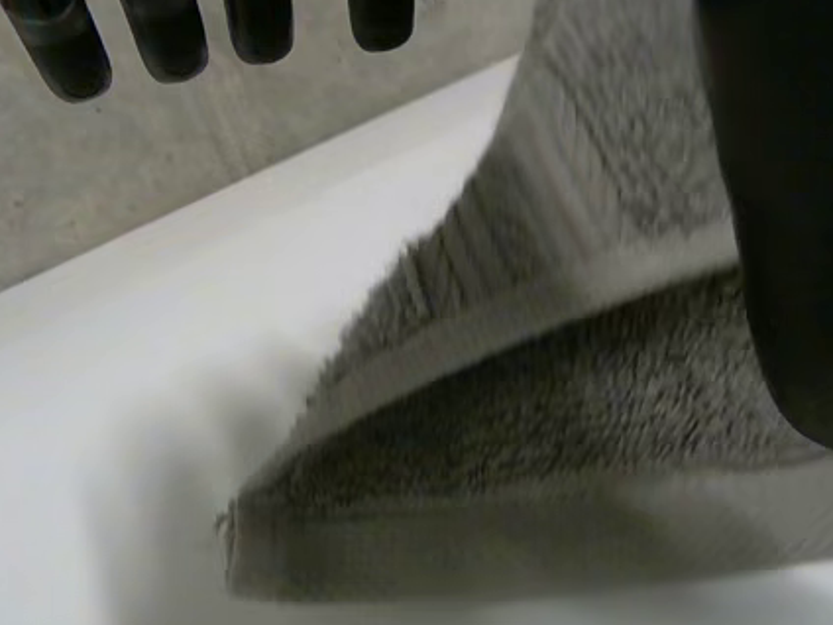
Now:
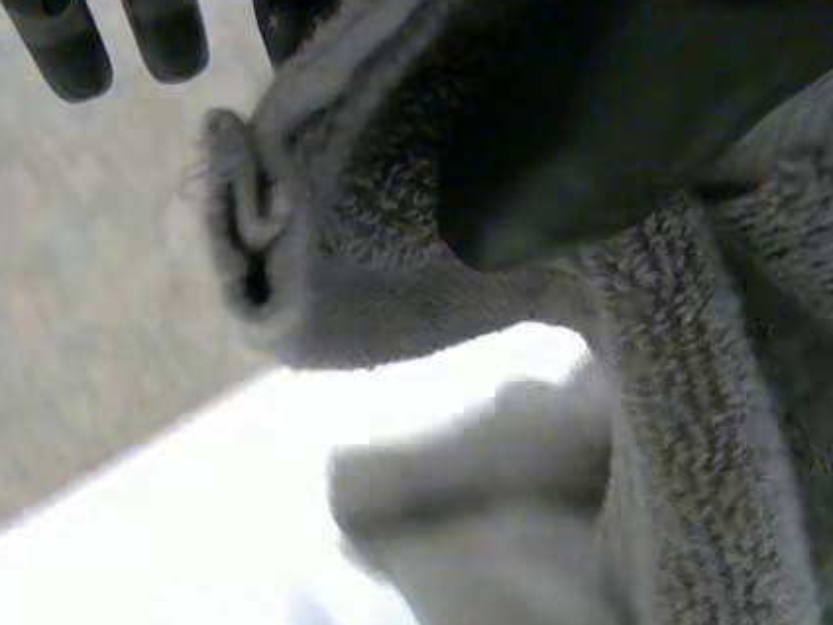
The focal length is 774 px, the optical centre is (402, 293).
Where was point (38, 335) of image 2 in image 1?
out of view
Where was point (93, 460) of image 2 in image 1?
out of view
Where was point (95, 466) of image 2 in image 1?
out of view
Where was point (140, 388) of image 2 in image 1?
out of view
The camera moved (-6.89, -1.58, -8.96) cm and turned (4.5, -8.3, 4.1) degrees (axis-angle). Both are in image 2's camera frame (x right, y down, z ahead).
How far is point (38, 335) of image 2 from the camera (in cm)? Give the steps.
In image 1: out of view, so can't triangulate
Depth by eye ≈ 60.0 cm
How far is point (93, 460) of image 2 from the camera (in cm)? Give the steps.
In image 1: out of view, so can't triangulate
Depth by eye ≈ 62.3 cm
